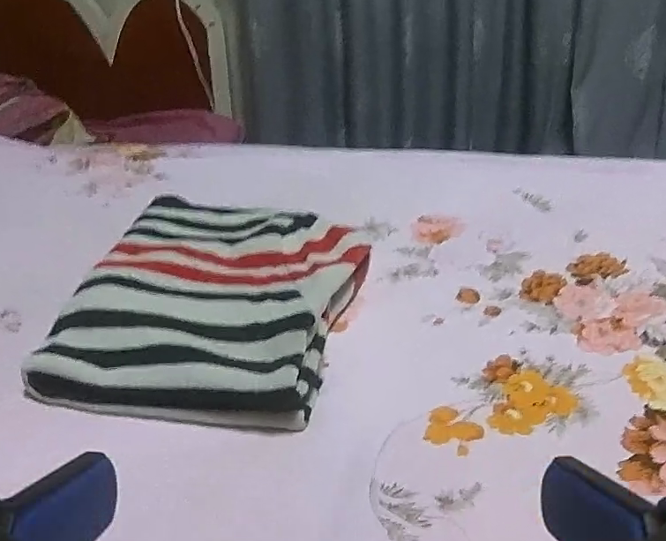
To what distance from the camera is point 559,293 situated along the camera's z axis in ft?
1.815

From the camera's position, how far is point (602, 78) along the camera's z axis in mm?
1571

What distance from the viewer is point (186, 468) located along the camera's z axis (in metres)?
0.400

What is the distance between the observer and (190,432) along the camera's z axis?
42.8cm

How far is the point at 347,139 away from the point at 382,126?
4.24 inches

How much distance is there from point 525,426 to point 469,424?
3.8 cm

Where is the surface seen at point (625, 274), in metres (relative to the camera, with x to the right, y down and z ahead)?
(0.273, 0.002, 0.569)

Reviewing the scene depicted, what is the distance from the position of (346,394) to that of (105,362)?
17.8cm

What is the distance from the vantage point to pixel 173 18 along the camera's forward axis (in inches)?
72.83

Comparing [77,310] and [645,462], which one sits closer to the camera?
[645,462]

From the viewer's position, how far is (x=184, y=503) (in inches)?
14.75

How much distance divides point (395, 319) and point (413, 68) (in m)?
1.374

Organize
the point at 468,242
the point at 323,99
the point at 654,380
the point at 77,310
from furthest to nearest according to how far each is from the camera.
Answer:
the point at 323,99
the point at 468,242
the point at 77,310
the point at 654,380

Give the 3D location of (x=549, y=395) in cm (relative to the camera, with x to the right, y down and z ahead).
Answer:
(15.4, 8.8, 44.4)

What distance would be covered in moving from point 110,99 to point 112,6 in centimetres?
30.4

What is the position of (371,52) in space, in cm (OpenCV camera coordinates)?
(10.7, -60.9, 176.0)

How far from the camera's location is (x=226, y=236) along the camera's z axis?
620 mm

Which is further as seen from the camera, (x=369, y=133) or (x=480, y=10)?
(x=369, y=133)

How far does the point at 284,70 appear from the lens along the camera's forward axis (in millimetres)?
1831

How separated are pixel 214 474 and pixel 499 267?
0.328m

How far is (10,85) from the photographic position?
1676 millimetres

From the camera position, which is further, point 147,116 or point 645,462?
point 147,116

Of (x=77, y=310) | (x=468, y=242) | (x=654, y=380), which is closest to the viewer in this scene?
(x=654, y=380)
